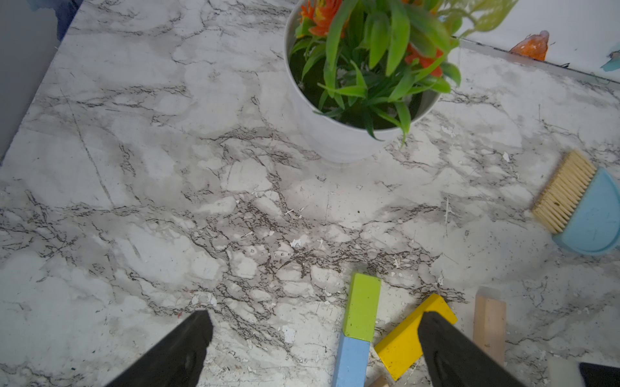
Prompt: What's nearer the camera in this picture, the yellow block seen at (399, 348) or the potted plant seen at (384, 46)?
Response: The potted plant is nearer.

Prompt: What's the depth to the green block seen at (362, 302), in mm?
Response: Roughly 231 mm.

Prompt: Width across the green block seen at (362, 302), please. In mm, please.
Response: Looks like 32 mm.

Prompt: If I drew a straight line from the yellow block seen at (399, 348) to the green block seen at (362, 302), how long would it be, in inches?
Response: Approximately 2.2 in.

